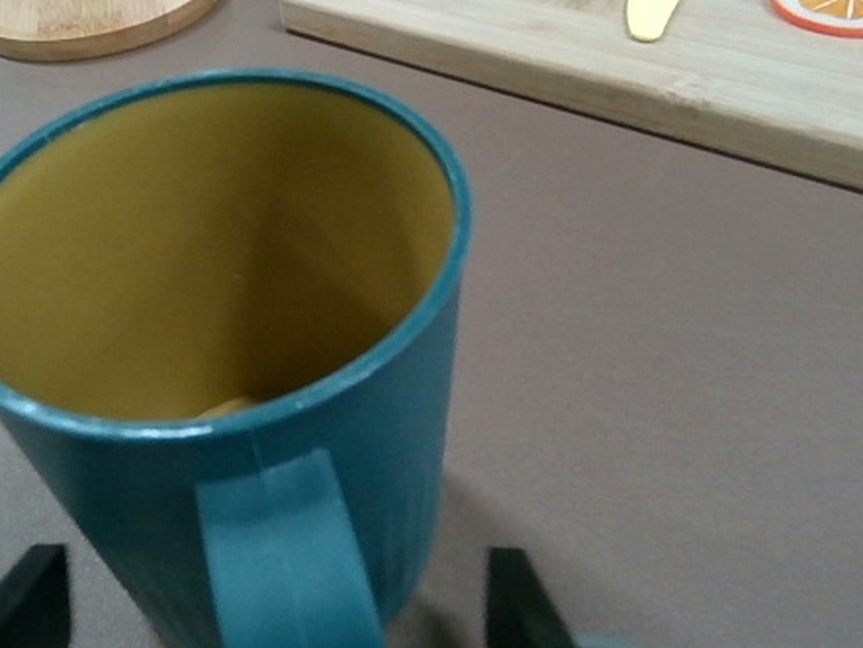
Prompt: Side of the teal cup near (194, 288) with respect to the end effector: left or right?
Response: Left, I think.

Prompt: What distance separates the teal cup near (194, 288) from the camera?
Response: About 17.6cm from the camera.

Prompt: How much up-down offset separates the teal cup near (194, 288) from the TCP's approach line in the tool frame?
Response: About 6.5cm up.

